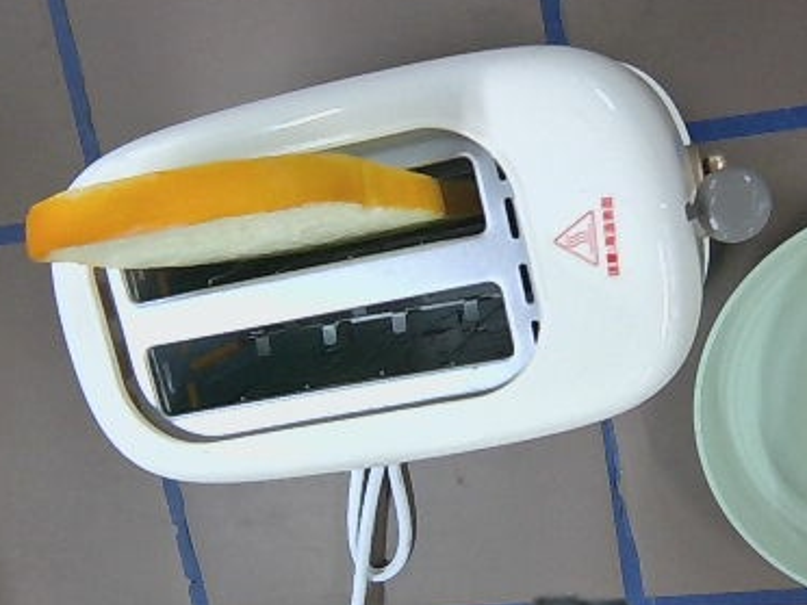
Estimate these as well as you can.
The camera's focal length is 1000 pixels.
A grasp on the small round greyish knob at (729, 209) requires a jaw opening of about 1 in.
